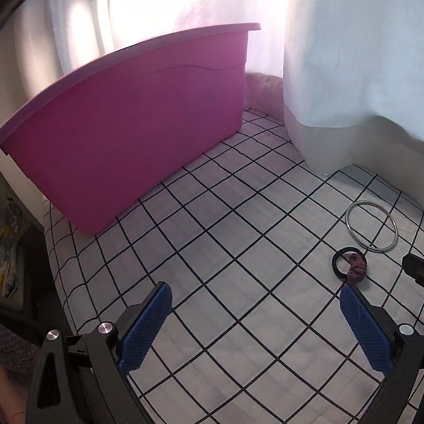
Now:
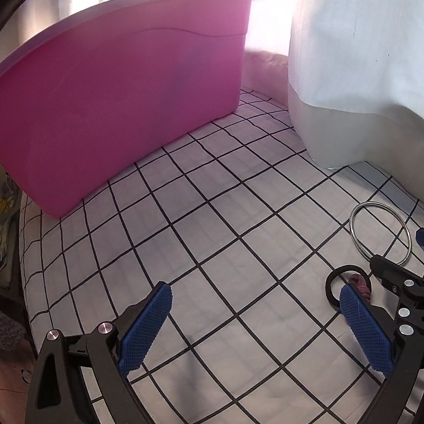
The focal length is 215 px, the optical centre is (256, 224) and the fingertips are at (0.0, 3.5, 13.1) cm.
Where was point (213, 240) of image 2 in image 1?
[243, 239]
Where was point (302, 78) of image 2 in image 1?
[299, 104]
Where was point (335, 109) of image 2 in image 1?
[326, 127]
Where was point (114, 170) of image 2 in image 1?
[144, 189]
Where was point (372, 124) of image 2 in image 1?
[356, 134]
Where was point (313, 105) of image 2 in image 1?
[309, 126]
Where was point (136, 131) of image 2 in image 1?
[162, 155]
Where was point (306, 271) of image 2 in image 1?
[316, 255]
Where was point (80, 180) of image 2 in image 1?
[115, 200]
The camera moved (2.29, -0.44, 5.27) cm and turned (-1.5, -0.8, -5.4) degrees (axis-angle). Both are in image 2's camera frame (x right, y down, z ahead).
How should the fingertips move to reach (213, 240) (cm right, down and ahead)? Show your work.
Match in image 1: (243, 239)
Lens distortion: small
Without the rotation = (243, 239) rotated by (1.5, 0.8, 5.4) degrees = (245, 232)
Disparity in x = 245 − 213 = 32 px
Pixels from centre = 245 − 256 = -11 px
Depth = (focal length × move right − pixels from centre × move ahead) ÷ disparity = (215 × 2.29 − (-11) × 5.27) ÷ 32 = (492.35 − (-57.97)) ÷ 32 = 550.32 ÷ 32 = 17.2 cm
Right of the camera ≈ -3.6 cm
Down from the camera ≈ 1.3 cm
Offset = (right, down, depth) − fingertips = (-3.6, 1.3, 17.2) − (0.0, 3.5, 13.1) = (-3.6, -2.2, 4.1) cm
Is that point where the fingertips would close? no
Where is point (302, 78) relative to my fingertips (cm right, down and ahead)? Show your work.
Match in image 1: (299, 104)
Lens distortion: too large to triangulate
Estimated depth ≈ 17.2 cm
Right of the camera ≈ 4.5 cm
Down from the camera ≈ -14.3 cm
Offset = (right, down, depth) − fingertips = (4.5, -14.3, 17.2) − (0.0, 3.5, 13.1) = (4.5, -17.8, 4.1) cm
Is that point where the fingertips would close? no
